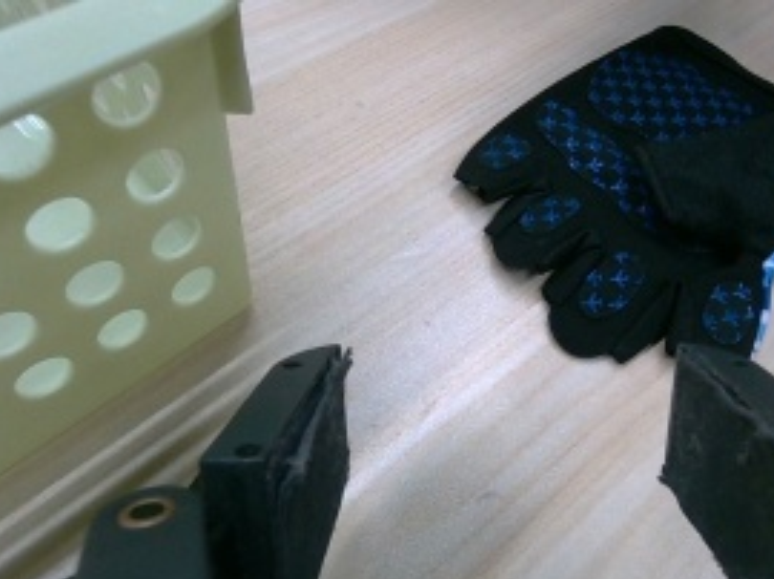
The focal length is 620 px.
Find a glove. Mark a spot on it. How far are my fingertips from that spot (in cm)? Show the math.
Where the fingertips would meet: at (514, 385), depth ≈ 11.4 cm
Glove: at (652, 164), depth ≈ 16.6 cm
Forward = object depth − fingertip depth = 16.6 − 11.4 = 5.2 cm
Right of the fingertips ≈ 4.1 cm
Down from the fingertips ≈ -5.6 cm
Total distance = √(forward² + right² + down²) = √(5.2² + 4.1² + (-5.6)²) = 8.7 cm
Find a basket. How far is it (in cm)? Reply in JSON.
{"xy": [50, 250], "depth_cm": 8.8}
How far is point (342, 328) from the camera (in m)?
0.147
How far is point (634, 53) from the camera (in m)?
0.200
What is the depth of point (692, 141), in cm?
17.4
